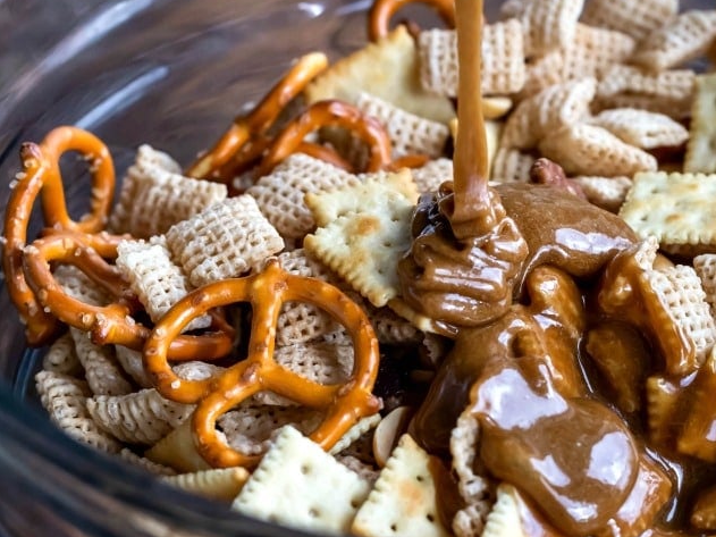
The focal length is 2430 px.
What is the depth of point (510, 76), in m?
0.536
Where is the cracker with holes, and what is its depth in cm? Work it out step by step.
Position in the image: (365, 232)
Opposite edges: (358, 291), (375, 173)
Apparent span = sqrt((375 - 358)^2 + (291 - 173)^2) = 119 px
Physical span ≈ 2.4 cm
Depth = focal length * physical span / apparent span = 2430 * 2.4 / 119 = 49.0 cm
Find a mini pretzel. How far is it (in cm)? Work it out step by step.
Position in the image: (264, 362)
Opposite edges: (144, 366), (379, 354)
Apparent span = sqrt((379 - 144)^2 + (366 - 354)^2) = 235 px
Physical span ≈ 4.5 cm
Depth = focal length * physical span / apparent span = 2430 * 4.5 / 235 = 46.5 cm
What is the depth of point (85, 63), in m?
0.557
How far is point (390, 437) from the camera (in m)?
0.466
